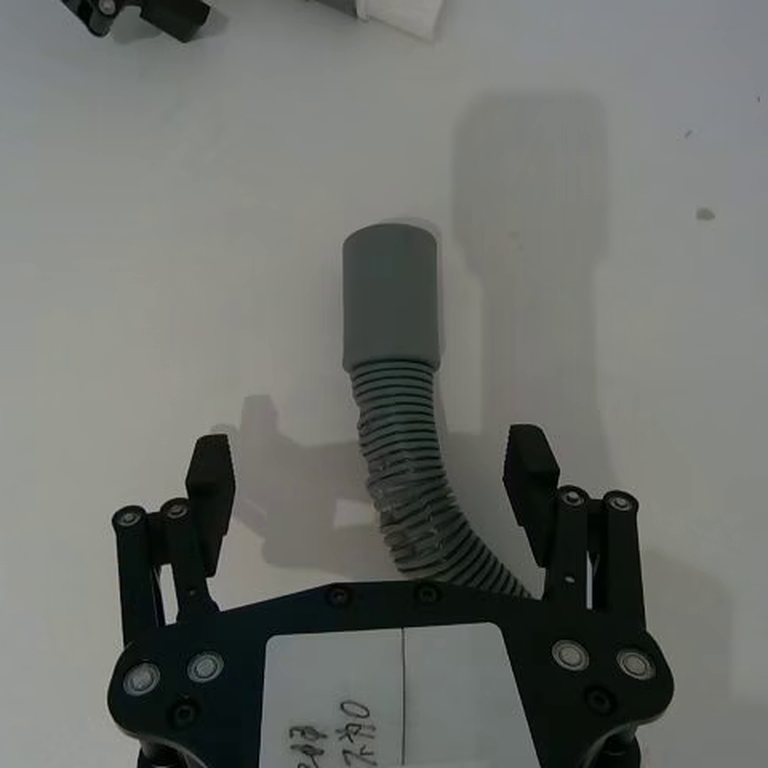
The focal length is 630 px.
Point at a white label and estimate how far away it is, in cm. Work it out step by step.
Location: (424, 696)
Edge pixels: (264, 696), (519, 696)
Apparent size = 519 - 264 = 255 px
True size ≈ 4.1 cm
Depth = focal length × true size / apparent size = 630 × 4.1 / 255 = 10.1 cm
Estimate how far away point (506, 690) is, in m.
0.10
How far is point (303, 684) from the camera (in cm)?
10.2
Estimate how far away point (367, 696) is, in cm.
10.0
